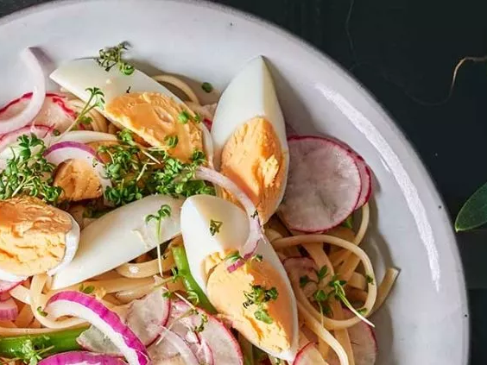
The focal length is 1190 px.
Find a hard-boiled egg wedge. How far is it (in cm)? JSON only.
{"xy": [252, 138], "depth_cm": 41.5}
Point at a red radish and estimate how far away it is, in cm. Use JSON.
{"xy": [319, 185], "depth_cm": 43.9}
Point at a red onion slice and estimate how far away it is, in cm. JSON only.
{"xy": [13, 120], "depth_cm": 42.5}
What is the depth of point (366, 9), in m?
0.49
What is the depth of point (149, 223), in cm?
41.4
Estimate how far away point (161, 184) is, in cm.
41.6
